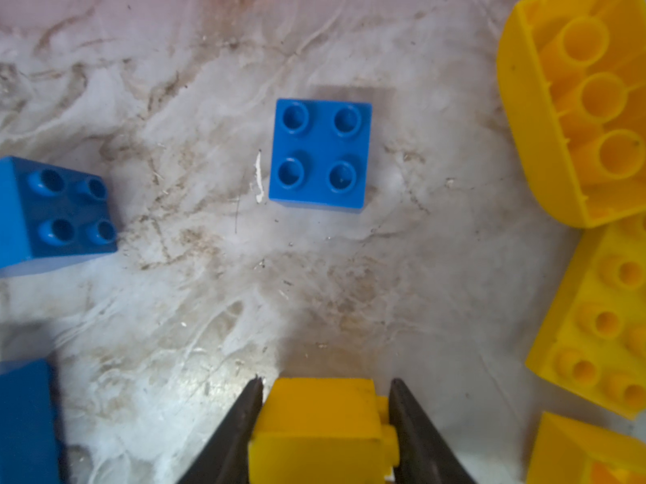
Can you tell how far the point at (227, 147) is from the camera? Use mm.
It's roughly 110 millimeters from the lens.
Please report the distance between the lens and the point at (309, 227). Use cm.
Approximately 10.7 centimeters.
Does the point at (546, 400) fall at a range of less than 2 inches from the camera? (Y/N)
N
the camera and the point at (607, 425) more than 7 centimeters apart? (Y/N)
Y
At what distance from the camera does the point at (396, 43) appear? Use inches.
Its depth is about 4.0 inches.
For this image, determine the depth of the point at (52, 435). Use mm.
It's roughly 116 millimeters from the lens.
